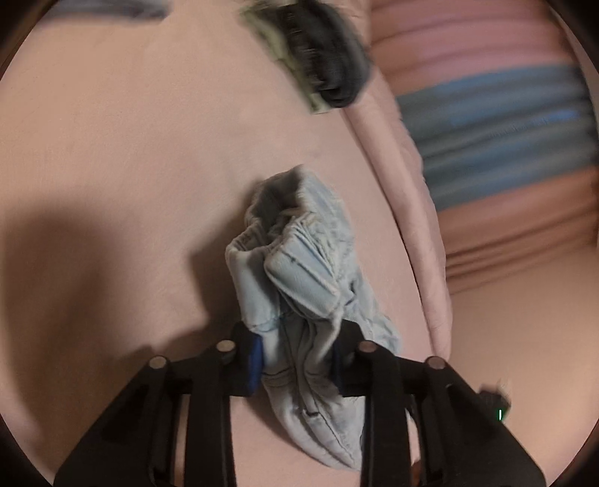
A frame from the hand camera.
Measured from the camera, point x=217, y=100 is 18 cm away.
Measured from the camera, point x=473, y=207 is 117 cm away.
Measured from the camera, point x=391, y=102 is 85 cm away.
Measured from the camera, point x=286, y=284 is 9 cm away.
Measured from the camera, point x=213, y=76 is 18 cm away.
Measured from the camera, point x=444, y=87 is 83 cm away.
